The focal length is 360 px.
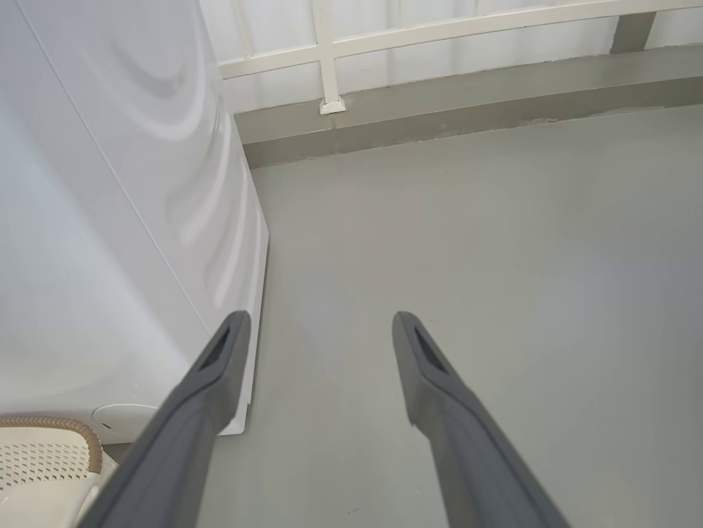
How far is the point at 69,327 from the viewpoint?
0.271 m

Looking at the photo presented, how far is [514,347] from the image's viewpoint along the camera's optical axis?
548mm

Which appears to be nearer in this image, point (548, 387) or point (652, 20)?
point (548, 387)

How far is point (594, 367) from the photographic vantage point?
51.3 cm

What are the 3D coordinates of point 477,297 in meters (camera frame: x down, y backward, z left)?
(0.057, -0.627, -0.209)

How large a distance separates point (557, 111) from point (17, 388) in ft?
4.221

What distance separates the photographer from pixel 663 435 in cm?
43.7

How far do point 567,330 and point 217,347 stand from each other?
23.51 inches

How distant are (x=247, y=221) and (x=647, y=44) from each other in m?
1.401

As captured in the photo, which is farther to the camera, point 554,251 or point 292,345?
point 554,251

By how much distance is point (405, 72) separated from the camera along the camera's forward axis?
1232 mm

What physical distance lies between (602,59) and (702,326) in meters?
1.003

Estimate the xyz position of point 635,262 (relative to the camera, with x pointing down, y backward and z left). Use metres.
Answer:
(-0.002, -0.652, -0.476)

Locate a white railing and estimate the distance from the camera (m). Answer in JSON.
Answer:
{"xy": [427, 32], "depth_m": 1.063}

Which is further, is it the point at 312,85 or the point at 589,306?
the point at 312,85

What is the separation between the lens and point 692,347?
1.713ft

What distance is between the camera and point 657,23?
119.2cm

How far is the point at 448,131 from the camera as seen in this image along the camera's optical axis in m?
1.071
